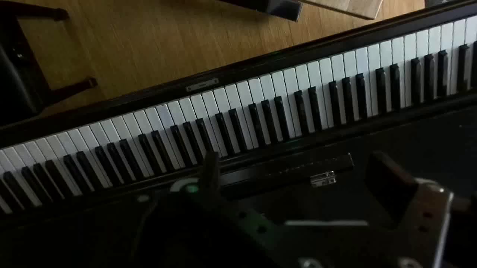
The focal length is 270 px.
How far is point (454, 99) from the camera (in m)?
0.547
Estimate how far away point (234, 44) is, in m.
1.223
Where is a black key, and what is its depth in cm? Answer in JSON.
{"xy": [32, 181], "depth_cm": 57.8}
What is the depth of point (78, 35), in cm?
118.9
